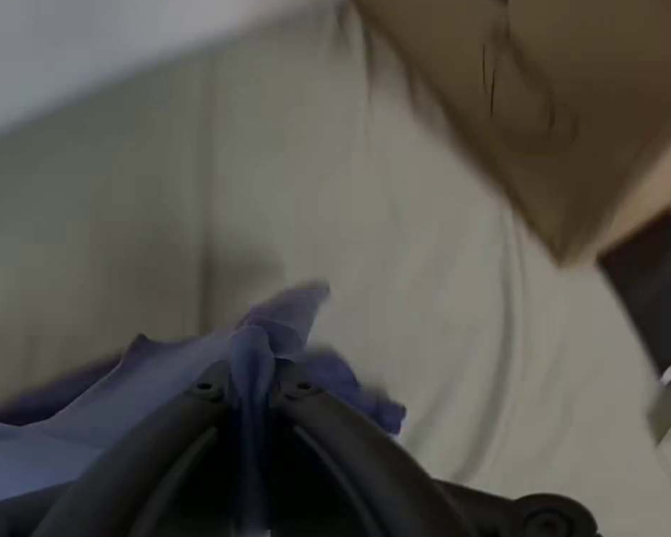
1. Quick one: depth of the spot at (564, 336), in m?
0.366 meters
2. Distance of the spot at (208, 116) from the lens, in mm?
501 millimeters
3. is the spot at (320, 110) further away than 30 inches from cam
No
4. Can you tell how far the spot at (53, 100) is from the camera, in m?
0.550 meters
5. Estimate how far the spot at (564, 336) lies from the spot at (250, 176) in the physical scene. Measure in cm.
38.2 centimeters
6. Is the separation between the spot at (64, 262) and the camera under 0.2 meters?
No
